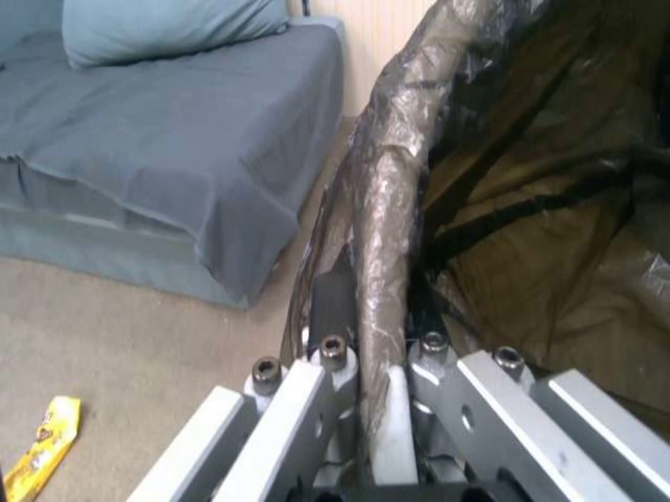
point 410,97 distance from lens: 11.8 cm
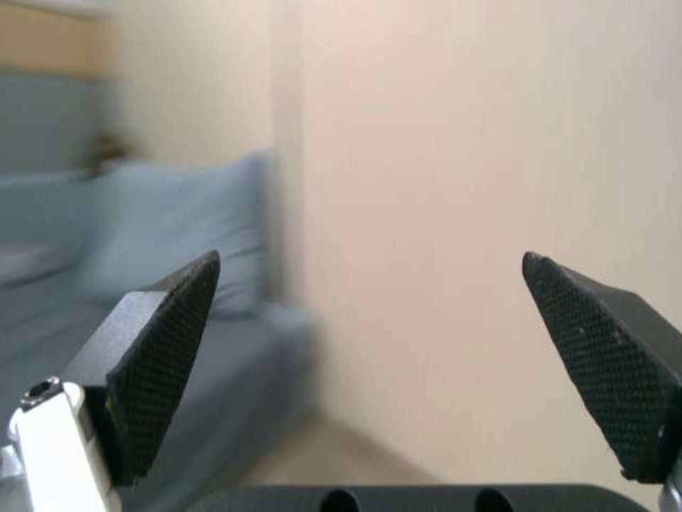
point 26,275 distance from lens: 88.8 cm
